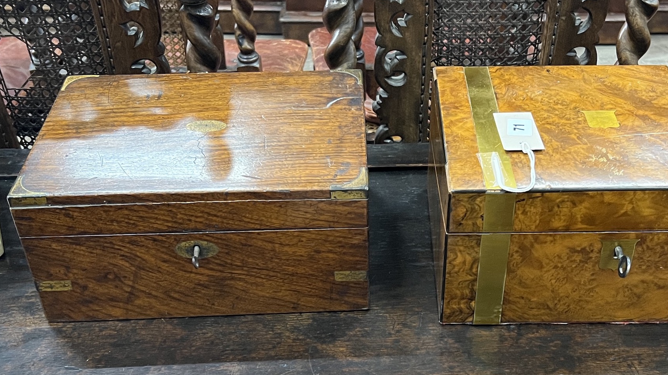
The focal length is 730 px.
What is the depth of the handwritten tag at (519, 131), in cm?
90.0
